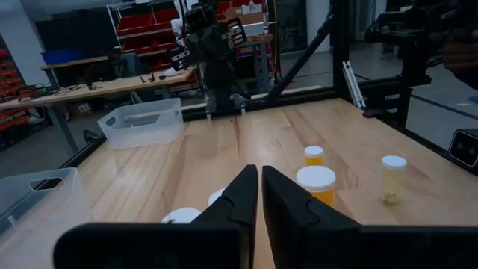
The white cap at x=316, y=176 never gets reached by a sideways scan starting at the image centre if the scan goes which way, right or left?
Left
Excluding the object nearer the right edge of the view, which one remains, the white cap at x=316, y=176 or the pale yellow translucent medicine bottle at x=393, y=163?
The white cap
